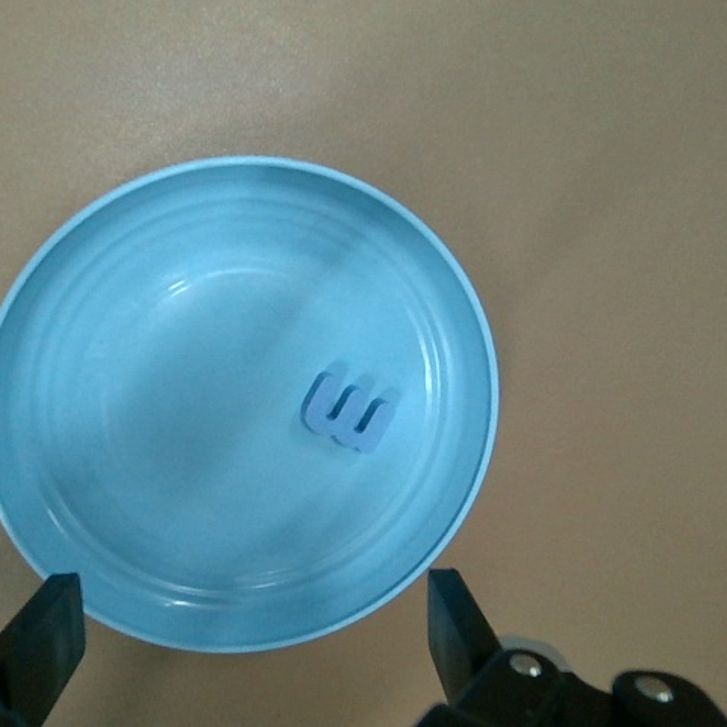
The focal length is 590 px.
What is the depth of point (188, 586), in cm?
25.0
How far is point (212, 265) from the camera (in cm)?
22.6
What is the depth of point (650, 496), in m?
0.292
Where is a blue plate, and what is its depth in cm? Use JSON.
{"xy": [81, 332], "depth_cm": 22.1}
